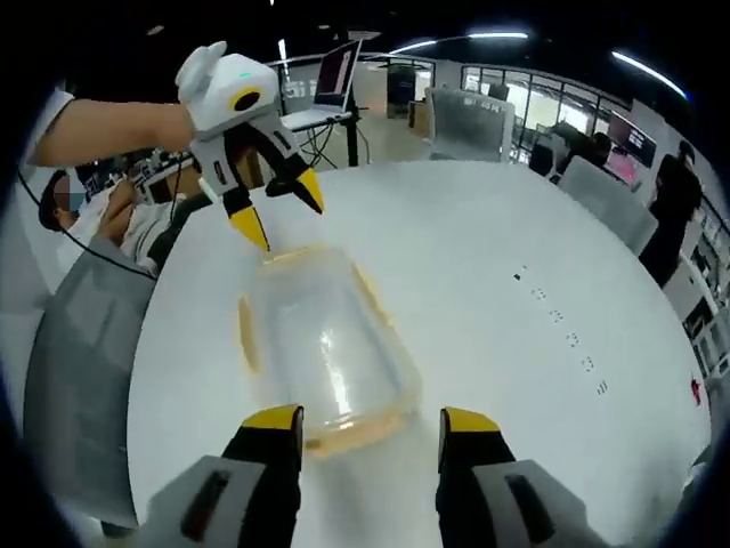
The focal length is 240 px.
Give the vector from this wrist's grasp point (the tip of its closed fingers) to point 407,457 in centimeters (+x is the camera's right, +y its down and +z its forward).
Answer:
(2.5, 8.7, 4.1)

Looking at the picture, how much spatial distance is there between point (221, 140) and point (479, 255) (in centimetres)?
36.3

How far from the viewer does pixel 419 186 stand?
0.501m

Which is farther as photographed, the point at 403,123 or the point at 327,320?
the point at 403,123

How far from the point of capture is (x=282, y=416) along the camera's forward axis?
0.297 ft

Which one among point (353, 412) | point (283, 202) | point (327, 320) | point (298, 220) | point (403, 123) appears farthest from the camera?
point (403, 123)

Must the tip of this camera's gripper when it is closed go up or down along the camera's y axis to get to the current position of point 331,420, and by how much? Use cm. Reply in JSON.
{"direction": "down", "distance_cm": 6.2}

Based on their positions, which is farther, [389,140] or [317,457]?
[389,140]

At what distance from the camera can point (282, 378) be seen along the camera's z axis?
0.224 meters

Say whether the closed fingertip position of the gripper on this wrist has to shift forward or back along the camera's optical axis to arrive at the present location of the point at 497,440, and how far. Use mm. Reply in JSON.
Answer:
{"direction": "back", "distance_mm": 60}

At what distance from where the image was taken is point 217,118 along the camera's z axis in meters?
0.127

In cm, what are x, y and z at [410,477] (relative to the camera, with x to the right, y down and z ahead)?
(3.8, 15.7, 15.6)

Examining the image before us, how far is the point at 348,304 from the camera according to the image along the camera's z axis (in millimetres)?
284

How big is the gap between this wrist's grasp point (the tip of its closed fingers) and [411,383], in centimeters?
10.0

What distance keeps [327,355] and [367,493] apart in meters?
0.143

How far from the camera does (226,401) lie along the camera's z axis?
0.203 m

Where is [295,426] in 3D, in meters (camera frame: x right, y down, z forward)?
(-0.028, 0.055, 0.085)

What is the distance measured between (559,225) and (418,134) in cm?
420.2

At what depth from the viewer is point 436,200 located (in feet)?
1.490

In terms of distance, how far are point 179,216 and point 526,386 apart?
1.133 m

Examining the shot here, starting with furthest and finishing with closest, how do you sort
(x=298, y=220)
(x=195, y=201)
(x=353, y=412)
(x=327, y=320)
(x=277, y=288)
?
1. (x=195, y=201)
2. (x=298, y=220)
3. (x=277, y=288)
4. (x=327, y=320)
5. (x=353, y=412)

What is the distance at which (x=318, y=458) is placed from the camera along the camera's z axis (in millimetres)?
171

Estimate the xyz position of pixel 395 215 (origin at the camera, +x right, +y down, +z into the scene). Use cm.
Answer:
(5.3, -13.7, 41.3)

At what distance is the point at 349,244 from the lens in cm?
36.0

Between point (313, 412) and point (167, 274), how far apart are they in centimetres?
39.2

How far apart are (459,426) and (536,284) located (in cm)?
30.7

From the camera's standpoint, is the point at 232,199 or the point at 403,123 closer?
the point at 232,199
